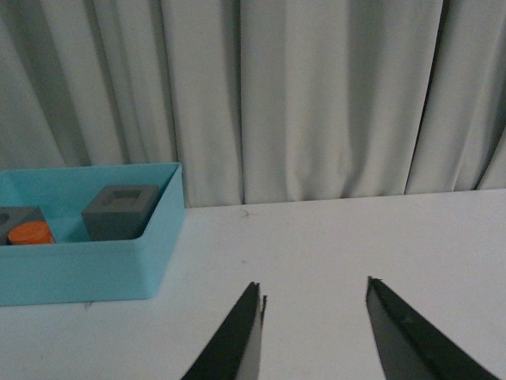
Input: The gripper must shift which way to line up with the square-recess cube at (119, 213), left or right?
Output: left
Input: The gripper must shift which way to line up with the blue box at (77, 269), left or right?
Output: left
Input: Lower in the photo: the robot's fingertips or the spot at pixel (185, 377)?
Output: the spot at pixel (185, 377)
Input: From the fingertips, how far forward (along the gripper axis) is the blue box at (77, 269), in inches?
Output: 9.8 inches
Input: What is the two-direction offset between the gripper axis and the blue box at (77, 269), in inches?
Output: left by 9.7 inches, down by 7.9 inches
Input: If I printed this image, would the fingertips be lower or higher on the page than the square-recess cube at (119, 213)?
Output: lower
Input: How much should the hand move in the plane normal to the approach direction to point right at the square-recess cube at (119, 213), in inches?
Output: left by 8.9 inches, down by 7.0 inches
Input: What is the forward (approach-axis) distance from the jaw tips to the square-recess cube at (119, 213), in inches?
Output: 13.5 inches
